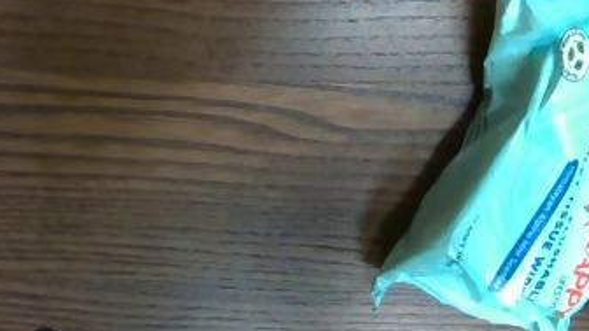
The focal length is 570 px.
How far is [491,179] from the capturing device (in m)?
0.162

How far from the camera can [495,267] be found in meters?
0.173

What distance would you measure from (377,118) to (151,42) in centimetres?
7.6

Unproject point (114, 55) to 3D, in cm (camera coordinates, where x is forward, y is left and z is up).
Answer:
(18.5, 5.5, 3.5)

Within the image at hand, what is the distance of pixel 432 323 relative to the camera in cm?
21.3

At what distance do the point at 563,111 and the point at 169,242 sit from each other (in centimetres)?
13.6

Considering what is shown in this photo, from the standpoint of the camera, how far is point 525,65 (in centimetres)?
15.8

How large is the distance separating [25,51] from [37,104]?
1.7 cm

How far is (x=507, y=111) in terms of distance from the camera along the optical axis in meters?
0.164

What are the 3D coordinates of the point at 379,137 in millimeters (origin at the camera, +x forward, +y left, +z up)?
(192, -29, 9)

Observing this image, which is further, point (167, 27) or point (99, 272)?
point (99, 272)

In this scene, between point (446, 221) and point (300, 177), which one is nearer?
point (446, 221)

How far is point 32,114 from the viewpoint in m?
0.190

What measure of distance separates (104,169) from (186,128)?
3.1cm

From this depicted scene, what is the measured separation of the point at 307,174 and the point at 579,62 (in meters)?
0.093

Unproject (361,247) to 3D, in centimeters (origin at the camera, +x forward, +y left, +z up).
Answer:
(20.4, -2.5, -3.0)

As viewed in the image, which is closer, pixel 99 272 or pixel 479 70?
pixel 479 70

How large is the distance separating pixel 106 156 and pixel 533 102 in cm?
13.6

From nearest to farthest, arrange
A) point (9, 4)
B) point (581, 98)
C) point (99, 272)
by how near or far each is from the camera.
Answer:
point (581, 98)
point (9, 4)
point (99, 272)

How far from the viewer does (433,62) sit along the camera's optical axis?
0.184m

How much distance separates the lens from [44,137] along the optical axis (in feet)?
0.632

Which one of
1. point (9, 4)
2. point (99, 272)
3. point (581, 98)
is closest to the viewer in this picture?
point (581, 98)

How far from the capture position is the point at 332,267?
0.206 metres
